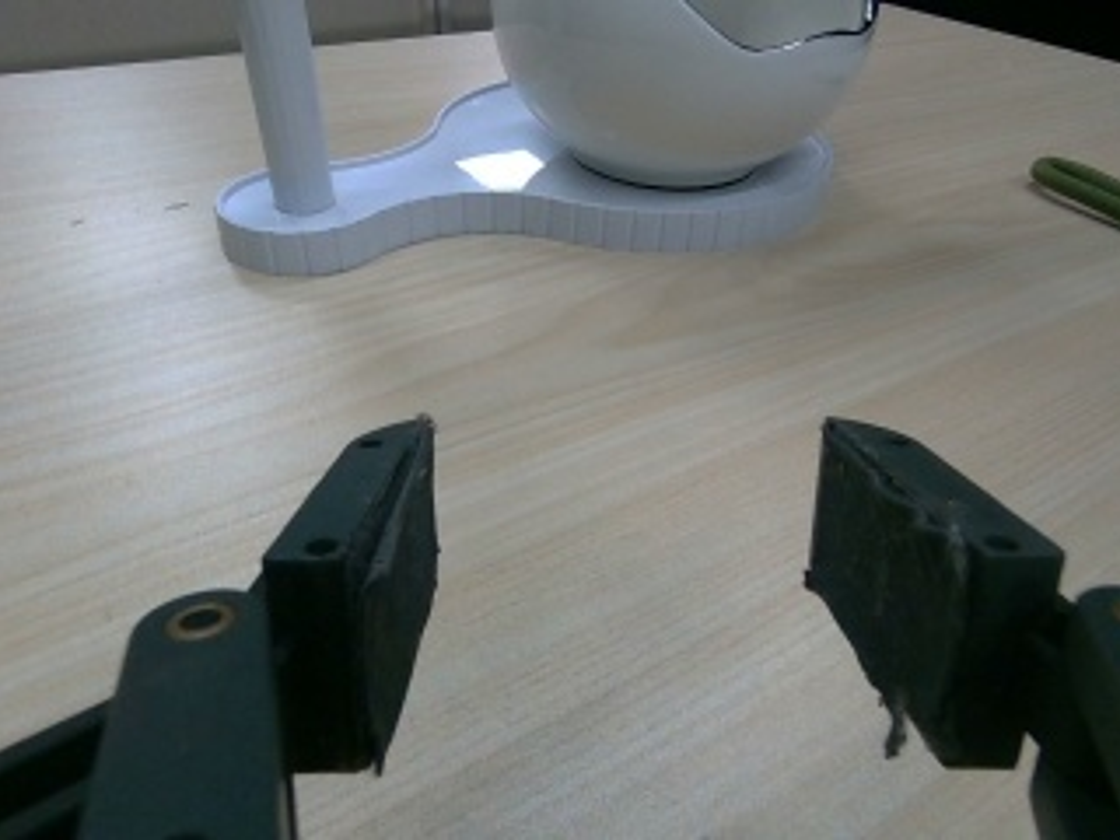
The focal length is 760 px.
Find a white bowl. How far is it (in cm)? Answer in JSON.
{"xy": [677, 89], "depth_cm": 23.3}
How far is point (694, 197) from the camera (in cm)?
27.5
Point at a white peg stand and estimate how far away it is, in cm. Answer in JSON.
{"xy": [488, 180], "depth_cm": 27.7}
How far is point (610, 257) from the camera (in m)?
0.268
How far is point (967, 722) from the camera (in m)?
0.071
